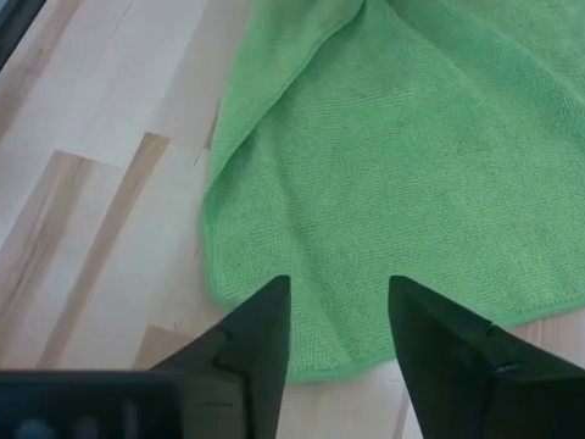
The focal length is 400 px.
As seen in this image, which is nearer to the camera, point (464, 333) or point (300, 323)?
point (464, 333)

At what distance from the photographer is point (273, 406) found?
0.262 feet

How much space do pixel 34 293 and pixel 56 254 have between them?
0.021 metres

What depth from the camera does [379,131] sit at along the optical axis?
23.5 cm

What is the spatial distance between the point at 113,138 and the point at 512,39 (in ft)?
0.853

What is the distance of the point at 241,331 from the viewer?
7.2cm

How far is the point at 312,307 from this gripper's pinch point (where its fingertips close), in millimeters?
96

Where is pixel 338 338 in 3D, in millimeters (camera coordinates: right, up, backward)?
(23, -59, -196)

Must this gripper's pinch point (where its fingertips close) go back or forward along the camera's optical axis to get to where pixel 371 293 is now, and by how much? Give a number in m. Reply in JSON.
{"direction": "forward", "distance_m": 0.095}

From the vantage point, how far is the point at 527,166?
23.1 centimetres

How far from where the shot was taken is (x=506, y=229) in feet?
0.715

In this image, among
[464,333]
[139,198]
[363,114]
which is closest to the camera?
[464,333]

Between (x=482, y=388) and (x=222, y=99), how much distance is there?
216 millimetres

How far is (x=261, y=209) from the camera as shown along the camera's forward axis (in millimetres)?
217

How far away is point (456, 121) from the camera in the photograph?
0.238 meters

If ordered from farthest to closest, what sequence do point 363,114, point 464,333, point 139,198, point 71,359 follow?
point 363,114
point 139,198
point 71,359
point 464,333

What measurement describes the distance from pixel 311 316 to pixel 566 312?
0.135 m

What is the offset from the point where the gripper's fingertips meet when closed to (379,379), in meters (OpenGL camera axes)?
(0.029, -0.059, -0.082)

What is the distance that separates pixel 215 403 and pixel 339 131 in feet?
0.676

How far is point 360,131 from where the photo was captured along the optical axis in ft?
0.769

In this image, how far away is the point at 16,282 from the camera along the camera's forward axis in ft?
0.657

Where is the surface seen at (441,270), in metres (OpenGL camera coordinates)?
(0.080, -0.027, -0.209)

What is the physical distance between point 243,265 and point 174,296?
0.037 meters

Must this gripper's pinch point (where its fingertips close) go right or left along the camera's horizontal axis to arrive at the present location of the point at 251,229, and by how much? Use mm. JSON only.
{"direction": "left", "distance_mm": 35}

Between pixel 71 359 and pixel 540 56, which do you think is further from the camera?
pixel 540 56

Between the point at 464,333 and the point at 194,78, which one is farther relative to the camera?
the point at 194,78

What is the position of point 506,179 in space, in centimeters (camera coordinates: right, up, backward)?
(12.5, 2.3, -22.7)
